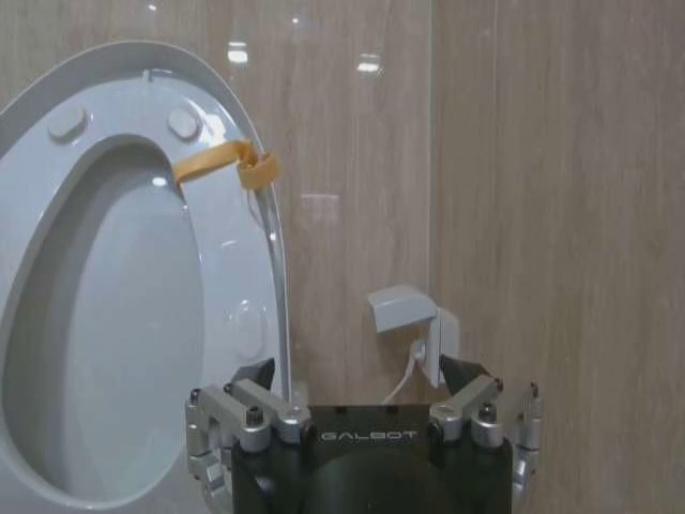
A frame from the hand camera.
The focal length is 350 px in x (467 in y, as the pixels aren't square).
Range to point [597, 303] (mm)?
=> 357 mm
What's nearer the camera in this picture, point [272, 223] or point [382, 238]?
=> Point [272, 223]
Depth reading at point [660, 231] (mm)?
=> 294 mm
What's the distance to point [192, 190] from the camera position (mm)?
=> 392 mm
